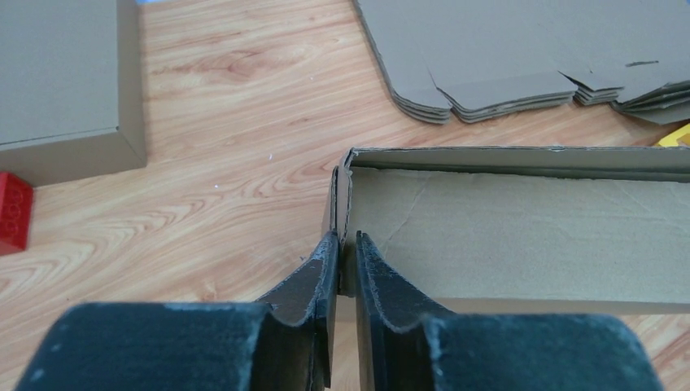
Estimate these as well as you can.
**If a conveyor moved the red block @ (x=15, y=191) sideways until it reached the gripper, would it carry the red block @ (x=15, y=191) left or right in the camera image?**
right

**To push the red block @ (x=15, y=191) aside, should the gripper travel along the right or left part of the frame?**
left

